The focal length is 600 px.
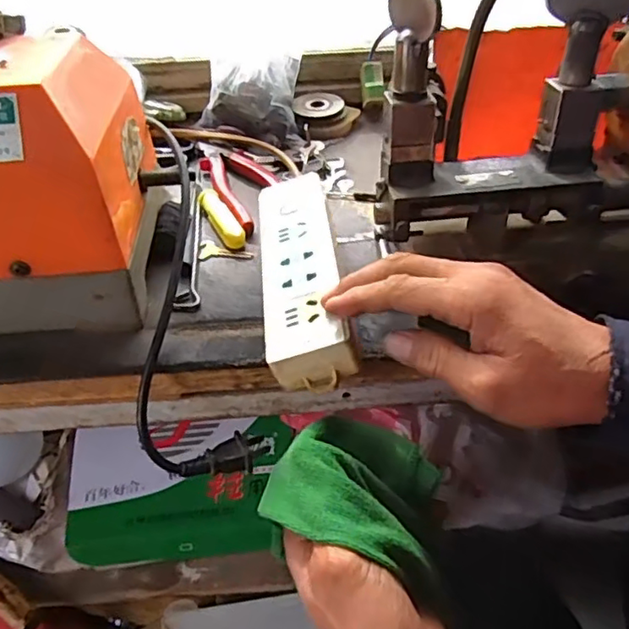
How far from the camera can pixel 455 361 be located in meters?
0.309

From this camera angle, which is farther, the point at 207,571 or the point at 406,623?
the point at 207,571

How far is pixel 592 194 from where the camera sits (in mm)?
366

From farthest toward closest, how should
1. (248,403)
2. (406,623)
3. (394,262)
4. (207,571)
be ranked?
(207,571) → (248,403) → (394,262) → (406,623)

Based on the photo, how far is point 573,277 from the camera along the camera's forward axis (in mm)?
386

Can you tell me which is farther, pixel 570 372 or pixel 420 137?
pixel 420 137

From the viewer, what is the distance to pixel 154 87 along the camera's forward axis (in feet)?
2.103

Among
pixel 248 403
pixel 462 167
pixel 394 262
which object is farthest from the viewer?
pixel 248 403

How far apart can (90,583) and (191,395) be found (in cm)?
38.4

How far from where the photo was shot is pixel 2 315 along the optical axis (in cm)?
40.2

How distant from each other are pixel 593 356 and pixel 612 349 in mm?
12

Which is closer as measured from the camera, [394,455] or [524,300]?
[524,300]

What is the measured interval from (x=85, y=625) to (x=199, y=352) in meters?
0.658

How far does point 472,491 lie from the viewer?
0.597 meters

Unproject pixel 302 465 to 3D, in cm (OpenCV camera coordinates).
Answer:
(-0.7, 8.0, 32.5)

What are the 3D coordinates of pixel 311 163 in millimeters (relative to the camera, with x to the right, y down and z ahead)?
(-3, -146, 575)

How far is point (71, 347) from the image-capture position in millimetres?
400

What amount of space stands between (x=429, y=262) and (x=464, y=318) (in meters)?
0.046

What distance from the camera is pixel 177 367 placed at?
393 mm

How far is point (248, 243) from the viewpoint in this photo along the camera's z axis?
1.617 feet

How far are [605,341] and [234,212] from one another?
305mm

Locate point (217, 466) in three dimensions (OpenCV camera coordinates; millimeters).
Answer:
(-63, 98, 394)

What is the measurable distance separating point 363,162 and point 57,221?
1.058 ft
